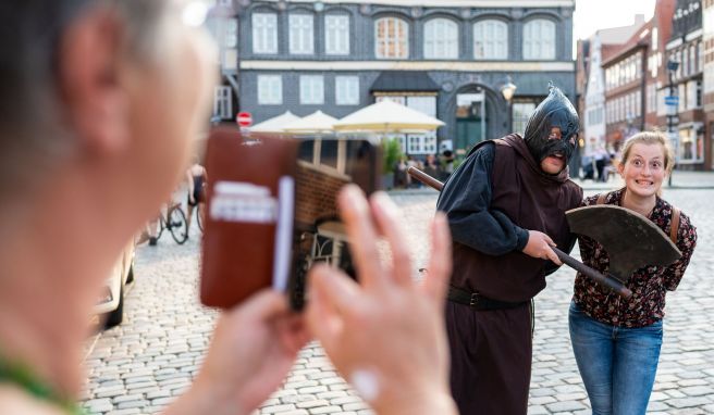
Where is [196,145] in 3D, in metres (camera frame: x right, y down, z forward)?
(-0.18, -0.07, 0.86)

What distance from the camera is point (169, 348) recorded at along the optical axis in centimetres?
652

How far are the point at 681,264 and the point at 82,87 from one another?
355cm

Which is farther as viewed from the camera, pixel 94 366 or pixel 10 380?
pixel 94 366

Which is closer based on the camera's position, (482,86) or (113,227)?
(113,227)

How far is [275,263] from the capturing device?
35.5 inches

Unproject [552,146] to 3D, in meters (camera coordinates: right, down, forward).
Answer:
(0.89, -0.28, 3.49)

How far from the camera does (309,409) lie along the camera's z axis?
4984mm

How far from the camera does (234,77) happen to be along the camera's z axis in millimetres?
38156

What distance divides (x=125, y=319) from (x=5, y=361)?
7.39 metres

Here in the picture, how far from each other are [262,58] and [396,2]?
728cm

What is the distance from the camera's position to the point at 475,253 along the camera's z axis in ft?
11.6

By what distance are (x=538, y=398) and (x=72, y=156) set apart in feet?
16.2

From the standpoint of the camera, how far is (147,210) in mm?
701

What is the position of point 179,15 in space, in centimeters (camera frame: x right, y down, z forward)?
(-16, -17, 69)

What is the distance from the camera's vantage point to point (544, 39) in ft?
129

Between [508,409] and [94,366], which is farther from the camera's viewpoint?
[94,366]

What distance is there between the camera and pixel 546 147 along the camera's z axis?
3.50 m

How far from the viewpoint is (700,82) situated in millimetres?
53594

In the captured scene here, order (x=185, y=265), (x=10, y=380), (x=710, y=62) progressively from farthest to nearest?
(x=710, y=62) → (x=185, y=265) → (x=10, y=380)

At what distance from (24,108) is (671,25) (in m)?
65.0

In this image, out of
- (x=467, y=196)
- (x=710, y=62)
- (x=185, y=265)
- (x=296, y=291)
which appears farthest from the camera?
(x=710, y=62)

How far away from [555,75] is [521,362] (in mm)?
37523
